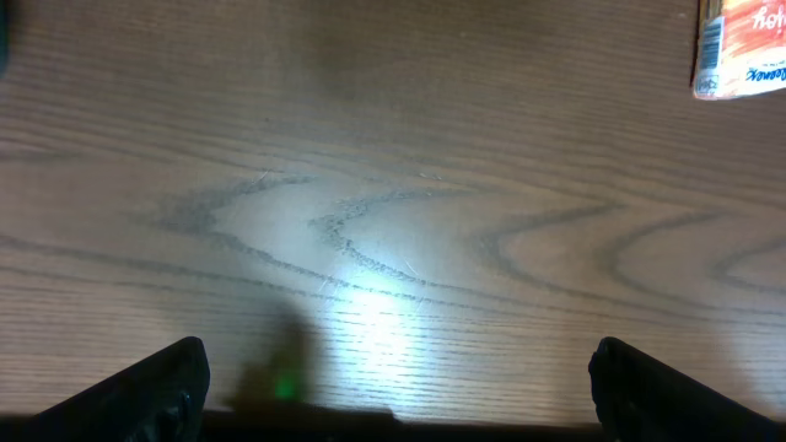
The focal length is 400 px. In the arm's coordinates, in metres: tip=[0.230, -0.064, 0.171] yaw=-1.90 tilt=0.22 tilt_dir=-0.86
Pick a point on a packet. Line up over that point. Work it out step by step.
Packet: pixel (741, 54)
Going straight down, the gripper lands at: (363, 201)
Gap right in the picture ≈ 0.229 m
Gap up in the picture ≈ 0.095 m
Picture right, in the arm's axes = (cos(yaw), sin(yaw)) = (cos(-1.90), sin(-1.90)) = (-0.323, -0.946)
Picture up, in the arm's axes = (-sin(yaw), cos(yaw)) = (0.946, -0.323)
Move = gap right × picture right + gap up × picture up = 0.229 × (-0.323, -0.946) + 0.095 × (0.946, -0.323) = (0.016, -0.247) m
Target = tip + move = (0.230, -0.064) + (0.016, -0.247) = (0.246, -0.311) m
Length of the move = √(0.016² + (-0.247)²) = 0.248 m
Already lined up (within 0.02 m)? 0.248 ≥ 0.02, so no
